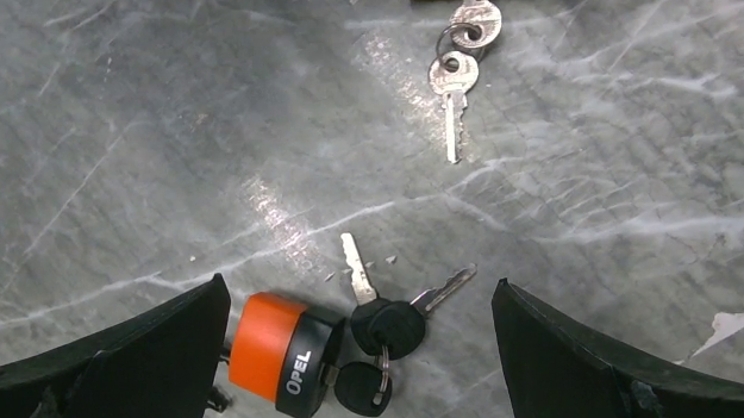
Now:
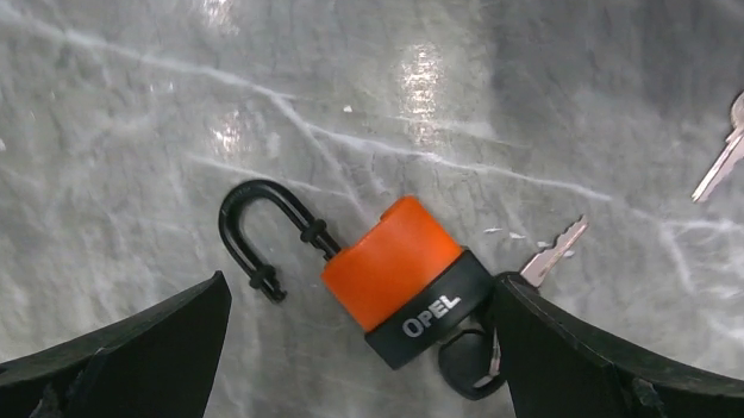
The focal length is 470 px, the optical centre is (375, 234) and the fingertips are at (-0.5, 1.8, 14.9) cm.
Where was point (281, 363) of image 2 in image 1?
out of view
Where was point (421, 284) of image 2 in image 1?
[282, 353]
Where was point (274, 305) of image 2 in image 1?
[227, 412]
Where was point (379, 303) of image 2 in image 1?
[266, 380]
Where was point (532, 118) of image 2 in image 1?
[303, 186]
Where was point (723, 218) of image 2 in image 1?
[485, 161]
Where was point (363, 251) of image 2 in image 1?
[239, 349]
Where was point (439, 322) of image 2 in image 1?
[306, 374]
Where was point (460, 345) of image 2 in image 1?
[343, 380]
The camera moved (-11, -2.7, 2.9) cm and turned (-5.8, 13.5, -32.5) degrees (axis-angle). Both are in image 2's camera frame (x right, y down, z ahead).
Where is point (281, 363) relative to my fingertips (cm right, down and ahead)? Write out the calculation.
Same point in image 1: out of view, so can't triangulate
Estimated depth ≈ 17.7 cm
Right of the camera = (x − centre x) × depth / focal length = (281 − 375) × 17.7 / 470 = -3.5 cm
Down from the camera = (y − centre y) × depth / focal length = (363 − 234) × 17.7 / 470 = 4.9 cm
From the fingertips = (right, down, depth) − fingertips = (-3.5, 4.9, 17.7) − (-0.5, 1.8, 14.9) = (-3.0, 3.1, 2.8) cm
Between the fingers? no
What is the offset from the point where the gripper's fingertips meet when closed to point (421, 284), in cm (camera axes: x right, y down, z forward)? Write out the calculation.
Same point in image 1: (282, 353)
Lens distortion: small
Corrected for the turn = (282, 353) rotated by (5.8, -13.5, 32.5) degrees = (125, 209)
Disparity in x = 125 − 421 = -296 px
Pixels from centre = 125 − 375 = -250 px
Depth = (focal length × move right − pixels from centre × move ahead) / disparity = (470 × (-11) − (-250) × 2.9) / (-296) = (-5170 − (-725)) / (-296) = -4445 / (-296) = 15.0 cm
Right of the camera = (x − centre x) × depth / focal length = (421 − 375) × 15.0 / 470 = 1.5 cm
Down from the camera = (y − centre y) × depth / focal length = (284 − 234) × 15.0 / 470 = 1.6 cm
From the fingertips = (right, down, depth) − fingertips = (1.5, 1.6, 15.0) − (-0.5, 1.8, 14.9) = (2.0, -0.2, 0.1) cm
Between the fingers? maybe
